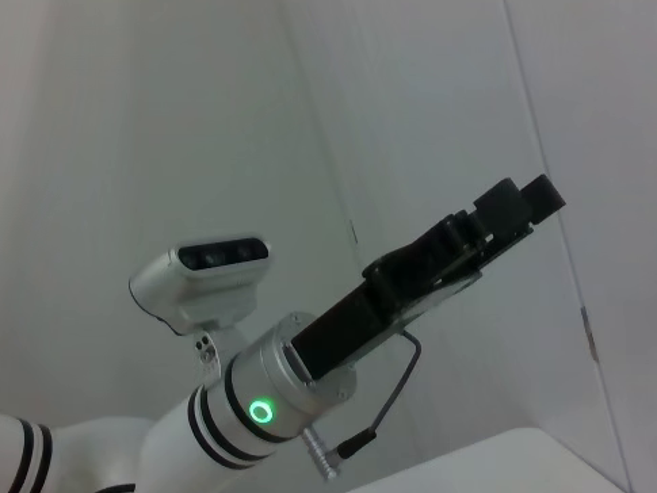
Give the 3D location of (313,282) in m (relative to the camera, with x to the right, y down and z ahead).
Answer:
(-0.019, 0.046, 1.045)

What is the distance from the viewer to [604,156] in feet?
1.679

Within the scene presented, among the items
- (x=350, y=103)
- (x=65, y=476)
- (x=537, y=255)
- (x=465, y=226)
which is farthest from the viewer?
(x=350, y=103)

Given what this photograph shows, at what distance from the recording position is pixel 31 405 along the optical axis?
96.9 centimetres

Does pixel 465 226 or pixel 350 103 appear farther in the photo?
pixel 350 103

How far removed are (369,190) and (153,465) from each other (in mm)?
534

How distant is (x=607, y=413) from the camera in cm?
61.6

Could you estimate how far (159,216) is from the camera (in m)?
0.976

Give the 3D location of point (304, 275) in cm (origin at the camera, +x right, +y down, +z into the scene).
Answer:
(-3.1, 3.7, 104.0)

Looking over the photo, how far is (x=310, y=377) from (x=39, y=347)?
2.085ft

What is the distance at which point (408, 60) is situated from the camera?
0.743m

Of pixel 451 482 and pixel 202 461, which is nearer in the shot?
pixel 202 461

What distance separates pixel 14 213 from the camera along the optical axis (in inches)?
36.58

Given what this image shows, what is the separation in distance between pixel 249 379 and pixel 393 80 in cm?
43.7

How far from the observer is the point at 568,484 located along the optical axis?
26.82 inches

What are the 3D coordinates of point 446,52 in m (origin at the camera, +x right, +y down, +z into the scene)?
(0.096, -0.158, 0.668)

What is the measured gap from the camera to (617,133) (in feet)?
1.616

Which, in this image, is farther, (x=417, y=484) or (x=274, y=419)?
(x=417, y=484)

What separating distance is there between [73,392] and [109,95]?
1.152ft

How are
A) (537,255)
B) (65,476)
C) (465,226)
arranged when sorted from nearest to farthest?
1. (465,226)
2. (65,476)
3. (537,255)

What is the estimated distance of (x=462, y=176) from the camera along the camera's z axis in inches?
28.03

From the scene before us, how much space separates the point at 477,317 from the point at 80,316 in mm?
471

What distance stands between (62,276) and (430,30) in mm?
521
